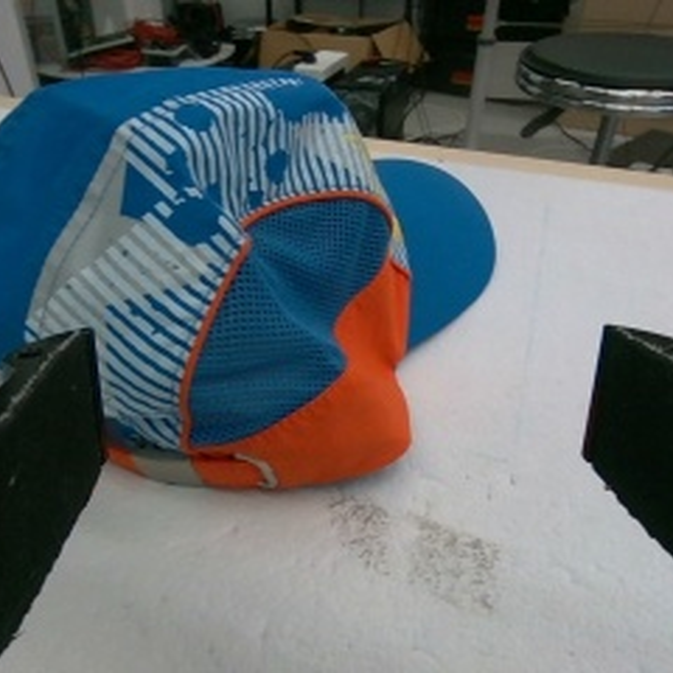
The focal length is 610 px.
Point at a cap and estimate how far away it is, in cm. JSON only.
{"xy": [183, 217], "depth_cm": 15.5}
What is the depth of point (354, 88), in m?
1.683
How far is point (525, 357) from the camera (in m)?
0.239
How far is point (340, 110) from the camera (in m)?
0.203
